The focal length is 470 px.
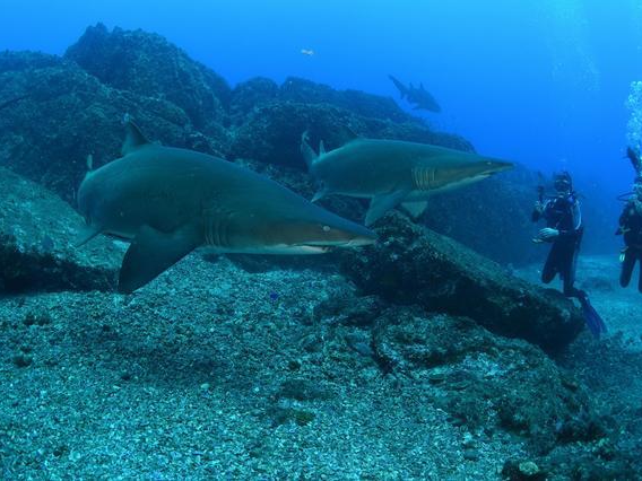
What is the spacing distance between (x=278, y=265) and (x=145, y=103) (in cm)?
659

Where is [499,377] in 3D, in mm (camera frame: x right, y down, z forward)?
(1957, 1509, 5176)

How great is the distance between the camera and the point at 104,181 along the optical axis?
15.9ft

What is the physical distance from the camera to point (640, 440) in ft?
19.3

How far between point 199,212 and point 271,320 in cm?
291

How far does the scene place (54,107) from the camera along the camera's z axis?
12094 millimetres

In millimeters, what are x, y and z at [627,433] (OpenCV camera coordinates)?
(3940, 2474, 6047)

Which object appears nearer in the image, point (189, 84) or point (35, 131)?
point (35, 131)

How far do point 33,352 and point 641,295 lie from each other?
1856cm

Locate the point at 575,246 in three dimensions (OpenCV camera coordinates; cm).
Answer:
(598, 15, 1105)

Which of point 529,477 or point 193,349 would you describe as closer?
point 529,477

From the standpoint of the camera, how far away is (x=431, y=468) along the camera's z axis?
3854 mm

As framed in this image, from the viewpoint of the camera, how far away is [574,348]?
908 cm

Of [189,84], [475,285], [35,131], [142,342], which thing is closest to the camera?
[142,342]

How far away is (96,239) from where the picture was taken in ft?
24.0

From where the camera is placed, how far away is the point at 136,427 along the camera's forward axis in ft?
12.7

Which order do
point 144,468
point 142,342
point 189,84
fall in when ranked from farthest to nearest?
point 189,84
point 142,342
point 144,468

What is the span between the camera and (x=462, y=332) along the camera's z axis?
19.3ft

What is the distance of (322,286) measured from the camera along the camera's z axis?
8.59m

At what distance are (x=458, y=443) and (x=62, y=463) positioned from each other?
323 cm

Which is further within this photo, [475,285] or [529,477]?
[475,285]

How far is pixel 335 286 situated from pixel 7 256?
5.07 metres

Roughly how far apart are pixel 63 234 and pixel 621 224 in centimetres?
1199
